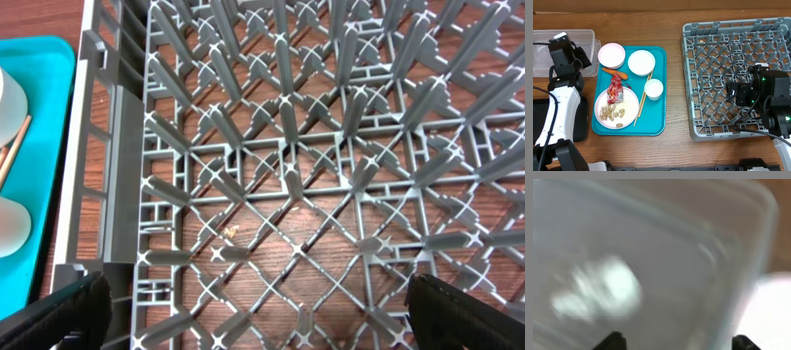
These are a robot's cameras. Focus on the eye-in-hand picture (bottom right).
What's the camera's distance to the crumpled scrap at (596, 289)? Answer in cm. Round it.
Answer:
The depth is 27 cm.
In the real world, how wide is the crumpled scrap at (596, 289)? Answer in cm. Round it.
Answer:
That'd be about 6 cm.
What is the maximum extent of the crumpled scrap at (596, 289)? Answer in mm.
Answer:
It's about 87 mm long.
